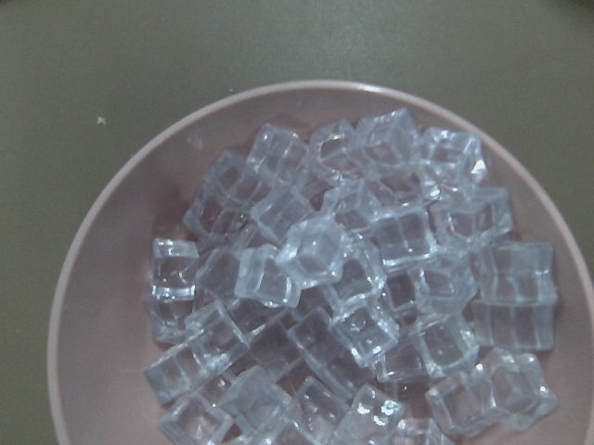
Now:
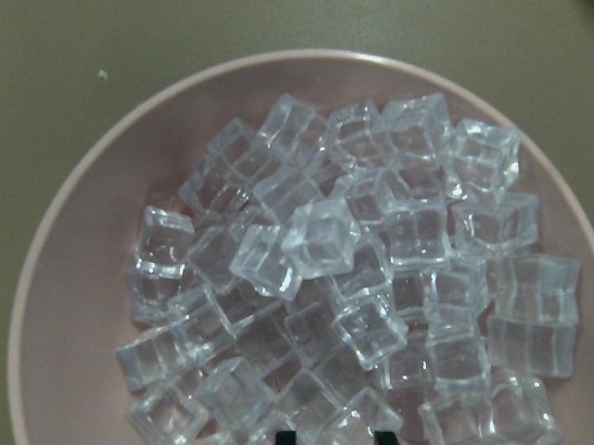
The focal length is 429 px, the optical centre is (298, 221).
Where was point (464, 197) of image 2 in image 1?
[440, 197]
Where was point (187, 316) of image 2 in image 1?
[202, 330]
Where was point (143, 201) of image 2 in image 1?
[150, 234]
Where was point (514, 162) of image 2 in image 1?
[479, 161]
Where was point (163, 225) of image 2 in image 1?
[171, 255]
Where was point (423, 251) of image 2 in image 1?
[410, 250]
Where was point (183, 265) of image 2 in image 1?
[194, 286]
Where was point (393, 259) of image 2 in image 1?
[385, 261]
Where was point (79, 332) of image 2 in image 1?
[107, 359]
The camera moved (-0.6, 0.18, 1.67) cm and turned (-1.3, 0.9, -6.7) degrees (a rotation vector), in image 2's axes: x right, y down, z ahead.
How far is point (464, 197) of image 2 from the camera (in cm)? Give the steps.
Same point in image 1: (440, 197)
Lens distortion: small
Corrected for the turn = (440, 197) rotated by (1.3, -0.9, 6.7) degrees = (435, 204)
Shift in x = 435 − 464 = -29 px
Pixels from centre = 435 − 298 = 137 px
Depth = (focal length × move right − pixels from centre × move ahead) ÷ shift = (429 × (-0.6) − 137 × 1.67) ÷ (-29) = (-257.4 − 228.79) ÷ (-29) = -486.19 ÷ (-29) = 16.8 cm
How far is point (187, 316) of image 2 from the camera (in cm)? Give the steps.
Same point in image 1: (202, 330)
Lens distortion: small
Corrected for the turn = (202, 330) rotated by (1.3, -0.9, 6.7) degrees = (184, 308)
Shift in y = 308 − 316 = -8 px, too small to triangulate
Depth by eye ≈ 18.0 cm
